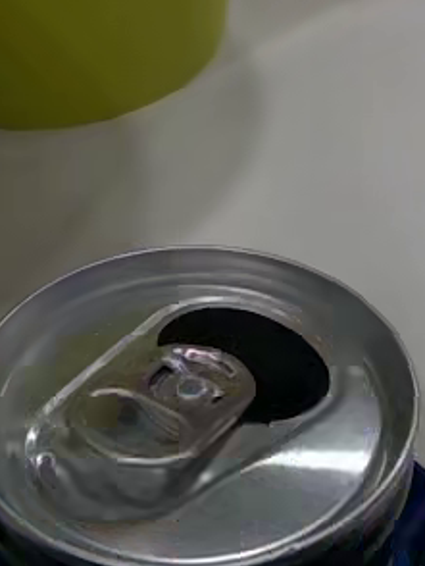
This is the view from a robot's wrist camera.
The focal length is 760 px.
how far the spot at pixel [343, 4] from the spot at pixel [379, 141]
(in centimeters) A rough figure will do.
~10 cm.
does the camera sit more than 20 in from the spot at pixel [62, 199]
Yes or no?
No.
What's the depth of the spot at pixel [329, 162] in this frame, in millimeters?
~274 mm.
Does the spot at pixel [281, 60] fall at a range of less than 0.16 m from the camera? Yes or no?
No.
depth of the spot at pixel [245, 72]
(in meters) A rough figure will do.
~0.31 m.
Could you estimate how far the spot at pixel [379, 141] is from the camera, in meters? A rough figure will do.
~0.28 m.
